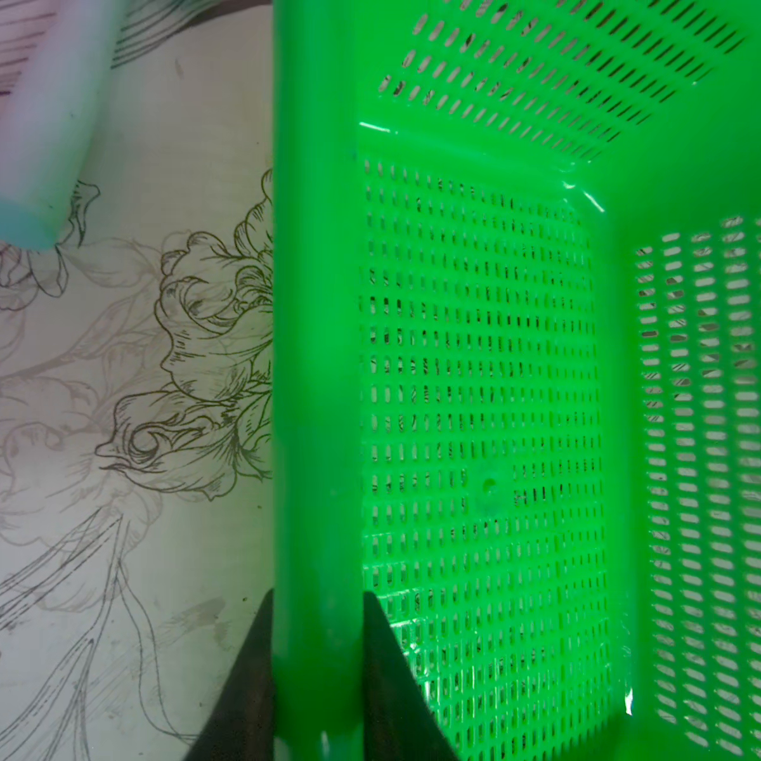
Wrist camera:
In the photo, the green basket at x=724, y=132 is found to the right of the gripper.
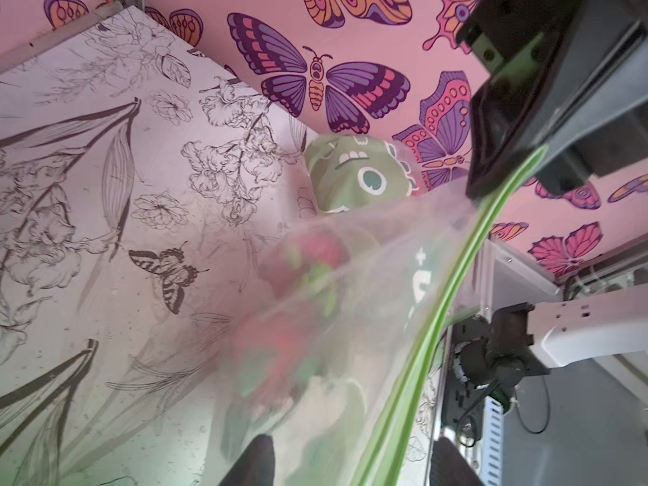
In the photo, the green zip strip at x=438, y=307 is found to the right of the gripper.
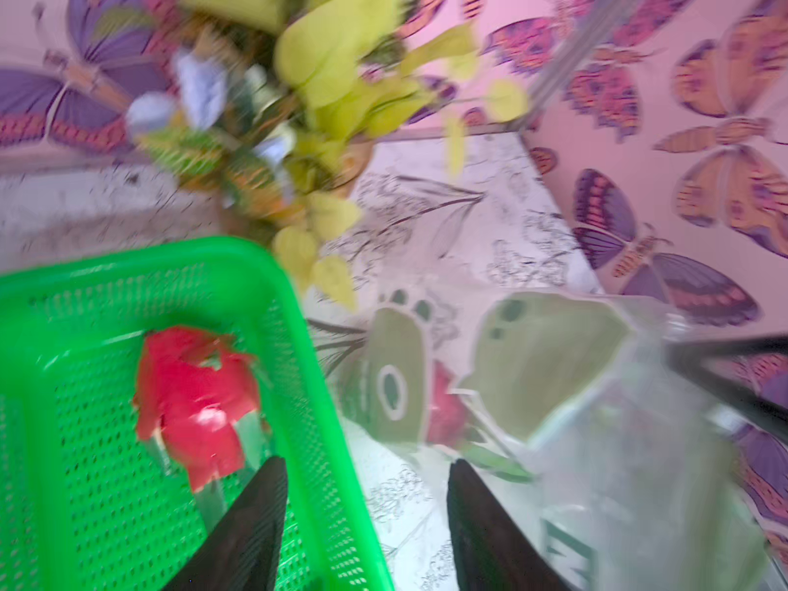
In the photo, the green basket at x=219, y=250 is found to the left of the gripper.
